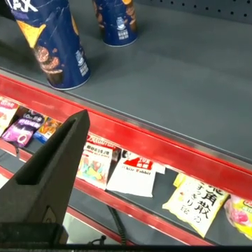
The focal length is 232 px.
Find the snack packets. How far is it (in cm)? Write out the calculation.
Position in the image: (201, 200)
Endpoints: (174, 190), (216, 215)
Size in pixels = √((216 - 174)² + (215 - 190)²) = 49 px
Real size ≈ 12.6 cm
Depth = focal length × real size / size in pixels = 232 × 12.6 / 49 = 59.7 cm
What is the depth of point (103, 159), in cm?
71.2
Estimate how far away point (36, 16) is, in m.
0.252
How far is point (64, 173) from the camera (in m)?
0.093
